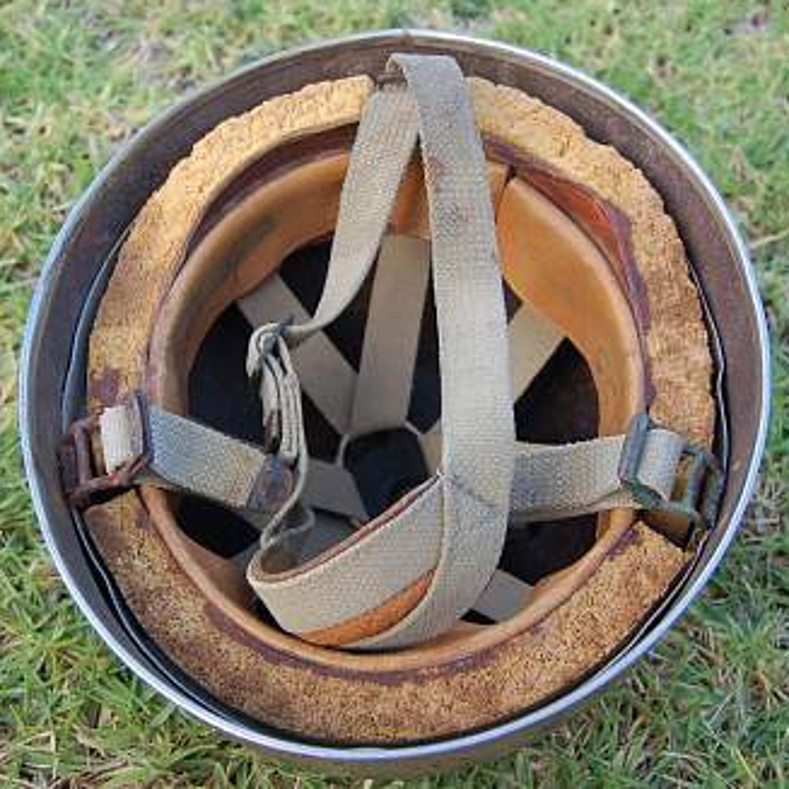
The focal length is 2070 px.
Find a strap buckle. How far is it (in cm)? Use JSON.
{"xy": [259, 375], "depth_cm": 74.4}
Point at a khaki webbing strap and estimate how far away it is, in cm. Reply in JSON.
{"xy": [471, 375], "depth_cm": 69.5}
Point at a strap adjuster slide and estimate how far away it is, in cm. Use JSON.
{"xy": [693, 478], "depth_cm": 70.3}
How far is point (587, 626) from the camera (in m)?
0.688
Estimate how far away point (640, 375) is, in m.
0.722
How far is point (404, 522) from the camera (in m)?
0.673
